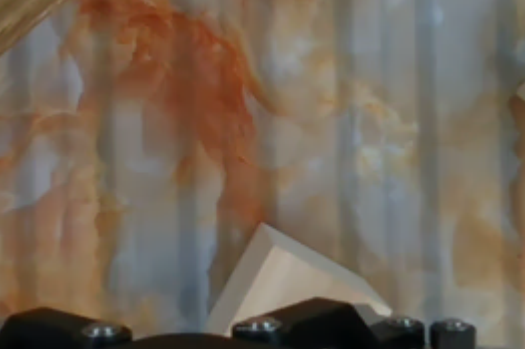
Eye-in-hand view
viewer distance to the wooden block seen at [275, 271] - 39 cm
